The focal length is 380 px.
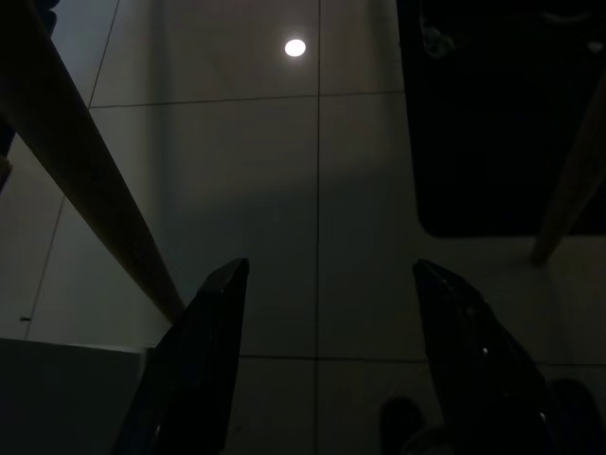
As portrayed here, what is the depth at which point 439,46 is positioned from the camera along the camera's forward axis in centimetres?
92.3

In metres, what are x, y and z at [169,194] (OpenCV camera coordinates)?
(-0.319, -0.082, 0.898)

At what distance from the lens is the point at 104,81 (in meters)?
1.035

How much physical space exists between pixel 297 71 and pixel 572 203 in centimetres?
71.0

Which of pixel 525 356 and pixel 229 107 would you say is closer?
pixel 525 356

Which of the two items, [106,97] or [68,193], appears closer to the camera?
[68,193]

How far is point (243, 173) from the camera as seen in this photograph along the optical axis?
900 mm

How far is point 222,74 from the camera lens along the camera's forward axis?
3.300ft

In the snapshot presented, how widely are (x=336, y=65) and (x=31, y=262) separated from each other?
887 mm

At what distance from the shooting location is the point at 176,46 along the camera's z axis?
3.456 ft

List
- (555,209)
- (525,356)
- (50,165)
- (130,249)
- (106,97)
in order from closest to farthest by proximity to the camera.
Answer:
(525,356) < (50,165) < (130,249) < (555,209) < (106,97)

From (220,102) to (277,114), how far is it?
158mm

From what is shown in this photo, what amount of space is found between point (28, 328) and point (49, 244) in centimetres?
19.5

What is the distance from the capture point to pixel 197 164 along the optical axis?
36.21 inches

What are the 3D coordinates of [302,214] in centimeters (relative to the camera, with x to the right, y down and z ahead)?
(-0.2, -3.2, 85.1)

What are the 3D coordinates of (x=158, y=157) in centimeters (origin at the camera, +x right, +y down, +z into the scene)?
(-35.9, -17.6, 93.5)

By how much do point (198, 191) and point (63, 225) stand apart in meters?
0.342

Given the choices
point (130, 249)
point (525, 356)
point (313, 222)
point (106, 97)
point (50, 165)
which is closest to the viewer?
point (525, 356)

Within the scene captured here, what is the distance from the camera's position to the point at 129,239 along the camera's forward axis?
1.389 feet

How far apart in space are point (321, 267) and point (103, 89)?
0.776 m

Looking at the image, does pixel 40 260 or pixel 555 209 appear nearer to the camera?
pixel 555 209

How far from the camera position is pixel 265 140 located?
926mm

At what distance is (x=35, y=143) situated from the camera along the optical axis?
0.927 feet
